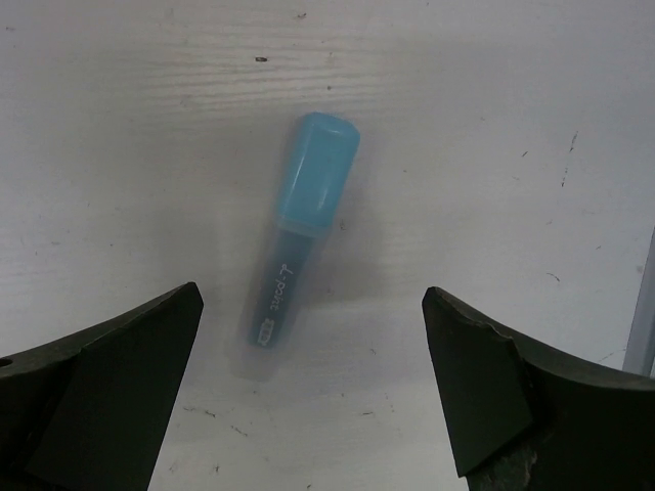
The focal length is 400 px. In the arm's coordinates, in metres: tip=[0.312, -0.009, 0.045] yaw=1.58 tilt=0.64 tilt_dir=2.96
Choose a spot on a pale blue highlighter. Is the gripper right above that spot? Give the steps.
Pale blue highlighter: at (323, 152)
Where the gripper would land: (305, 276)
Offset right in the image: about 0.006 m
Offset up in the image: about 0.052 m
Image right, in the arm's axes = (cos(yaw), sin(yaw)) = (cos(1.58), sin(1.58)) = (-0.009, 1.000)
Image up, in the arm's axes = (-sin(yaw), cos(yaw)) = (-1.000, -0.009)
Move = offset right * image right + offset up * image up = 0.006 * (-0.009, 1.000) + 0.052 * (-1.000, -0.009) = (-0.052, 0.006) m
Target = tip + move = (0.312, -0.009) + (-0.052, 0.006) = (0.260, -0.003) m
Length of the move = sqrt((-0.052)^2 + 0.006^2) = 0.052 m
Lined up (within 0.02 m)? 0.052 >= 0.02, so no
